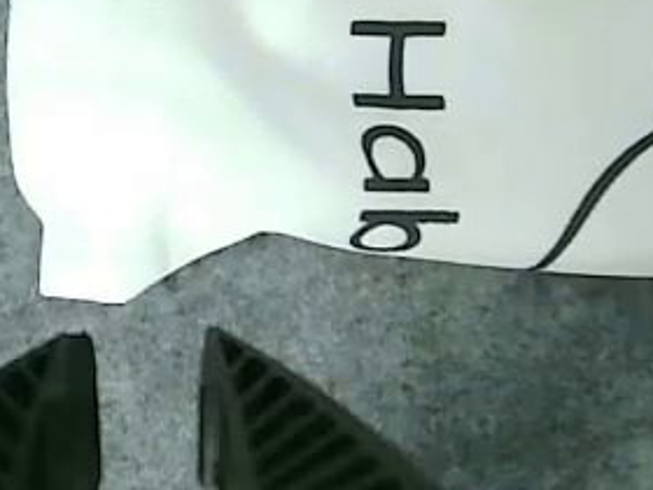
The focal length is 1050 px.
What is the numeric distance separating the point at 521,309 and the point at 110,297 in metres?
0.088

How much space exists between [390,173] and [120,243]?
2.27 inches

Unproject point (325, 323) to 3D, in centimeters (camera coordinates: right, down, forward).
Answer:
(0.0, 1.7, 23.2)

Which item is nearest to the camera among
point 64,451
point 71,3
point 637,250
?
point 64,451

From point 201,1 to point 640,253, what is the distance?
4.14 inches

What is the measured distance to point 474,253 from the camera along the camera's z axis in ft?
0.747

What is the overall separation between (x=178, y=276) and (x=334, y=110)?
4.8 cm

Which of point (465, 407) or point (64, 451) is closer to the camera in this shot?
point (64, 451)

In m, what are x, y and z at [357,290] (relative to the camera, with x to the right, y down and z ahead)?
(0.007, 0.010, 0.230)

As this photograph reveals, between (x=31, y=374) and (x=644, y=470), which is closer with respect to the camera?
(x=31, y=374)

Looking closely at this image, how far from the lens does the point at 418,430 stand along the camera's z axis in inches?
9.66

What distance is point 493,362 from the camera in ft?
0.791

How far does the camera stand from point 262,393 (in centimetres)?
12.2

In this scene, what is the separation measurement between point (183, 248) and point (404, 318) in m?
0.051

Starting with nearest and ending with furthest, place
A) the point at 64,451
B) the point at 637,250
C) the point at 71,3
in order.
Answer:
1. the point at 64,451
2. the point at 71,3
3. the point at 637,250

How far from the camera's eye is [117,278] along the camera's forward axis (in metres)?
0.220

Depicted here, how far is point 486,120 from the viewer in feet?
0.710

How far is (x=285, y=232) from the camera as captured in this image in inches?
8.67

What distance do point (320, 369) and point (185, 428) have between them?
33 mm

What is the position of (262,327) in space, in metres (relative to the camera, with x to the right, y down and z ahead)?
(-0.014, 0.018, 0.230)

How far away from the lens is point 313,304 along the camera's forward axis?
230 millimetres

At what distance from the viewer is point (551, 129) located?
219 millimetres

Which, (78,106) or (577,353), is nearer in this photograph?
(78,106)
